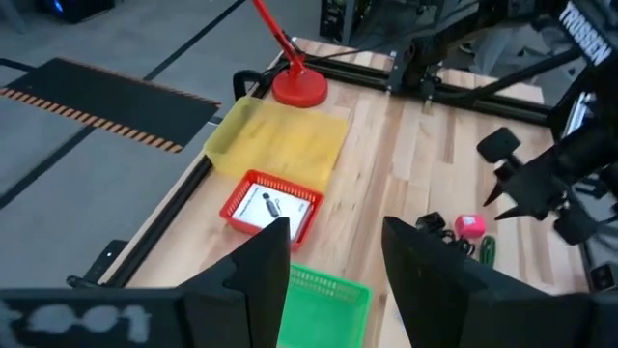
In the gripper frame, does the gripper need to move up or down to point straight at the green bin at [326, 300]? It's down in the gripper's frame.
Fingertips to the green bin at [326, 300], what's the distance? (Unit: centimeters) 42 cm, roughly.
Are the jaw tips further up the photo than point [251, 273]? Yes.
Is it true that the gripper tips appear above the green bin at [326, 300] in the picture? Yes.
